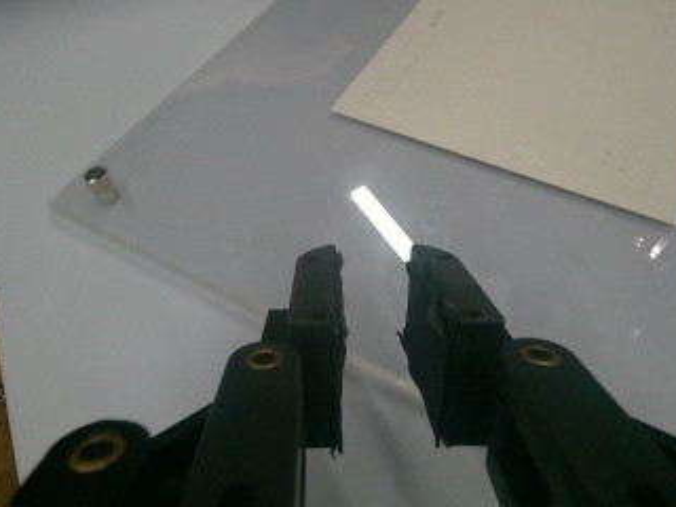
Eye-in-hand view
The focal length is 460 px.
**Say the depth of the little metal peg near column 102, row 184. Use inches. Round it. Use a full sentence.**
The range from the camera to the little metal peg near column 102, row 184 is 7 in.

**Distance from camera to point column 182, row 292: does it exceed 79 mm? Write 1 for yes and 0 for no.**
1

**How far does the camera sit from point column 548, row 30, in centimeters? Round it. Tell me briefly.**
Point column 548, row 30 is at a depth of 22 cm.

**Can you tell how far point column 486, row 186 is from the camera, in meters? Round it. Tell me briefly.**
Point column 486, row 186 sits 0.17 m from the camera.

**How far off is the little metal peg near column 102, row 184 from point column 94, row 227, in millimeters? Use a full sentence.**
The 3D distance between point column 94, row 227 and the little metal peg near column 102, row 184 comes to 19 mm.

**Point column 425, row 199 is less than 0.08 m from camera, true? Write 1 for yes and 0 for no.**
0

